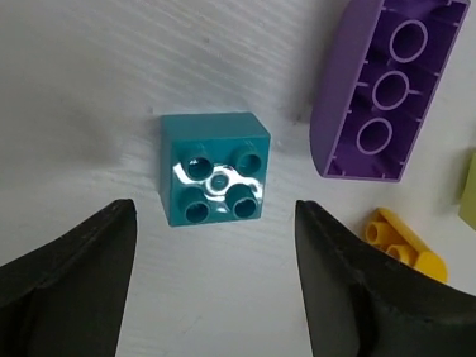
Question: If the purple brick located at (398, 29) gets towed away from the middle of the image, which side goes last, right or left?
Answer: left

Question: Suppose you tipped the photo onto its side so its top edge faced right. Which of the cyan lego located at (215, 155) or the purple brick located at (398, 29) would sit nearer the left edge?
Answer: the cyan lego

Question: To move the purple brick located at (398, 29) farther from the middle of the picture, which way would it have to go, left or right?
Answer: right

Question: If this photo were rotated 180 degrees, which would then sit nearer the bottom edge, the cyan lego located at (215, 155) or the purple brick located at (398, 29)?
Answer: the purple brick

